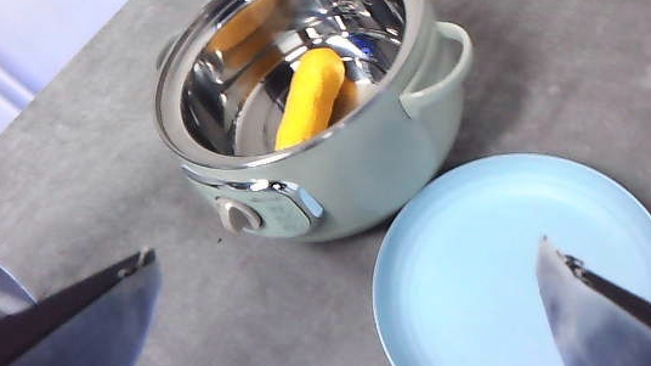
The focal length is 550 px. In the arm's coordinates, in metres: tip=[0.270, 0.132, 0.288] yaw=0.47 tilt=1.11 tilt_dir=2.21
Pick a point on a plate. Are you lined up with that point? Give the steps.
Plate: pixel (527, 293)
Where the gripper would land if it went straight down: below the picture
Error right in the picture ≈ 0.040 m
Error up in the picture ≈ 0.111 m
Picture right, in the arm's axes = (cos(yaw), sin(yaw)) = (cos(0.47), sin(0.47)) = (0.892, 0.453)
Picture up, in the arm's axes = (-sin(yaw), cos(yaw)) = (-0.453, 0.892)
Move = error right * picture right + error up * picture up = 0.040 * (0.892, 0.453) + 0.111 * (-0.453, 0.892) = (-0.015, 0.117) m
Goal = tip + move = (0.270, 0.132) + (-0.015, 0.117) = (0.255, 0.249) m
Distance to move = sqrt((-0.015)^2 + 0.117^2) = 0.118 m
Lined up (within 0.02 m)? 0.118 >= 0.02, so no
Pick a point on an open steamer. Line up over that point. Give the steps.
Open steamer: pixel (362, 165)
Where the gripper would land if it went straight down: below the picture
Error right in the picture ≈ -0.053 m
Error up in the picture ≈ 0.183 m
Picture right, in the arm's axes = (cos(yaw), sin(yaw)) = (cos(0.47), sin(0.47)) = (0.892, 0.453)
Picture up, in the arm's axes = (-sin(yaw), cos(yaw)) = (-0.453, 0.892)
Move = error right * picture right + error up * picture up = -0.053 * (0.892, 0.453) + 0.183 * (-0.453, 0.892) = (-0.130, 0.139) m
Goal = tip + move = (0.270, 0.132) + (-0.130, 0.139) = (0.140, 0.271) m
Distance to move = sqrt((-0.130)^2 + 0.139^2) = 0.190 m
Lined up already (within 0.02 m)? 0.190 >= 0.02, so no
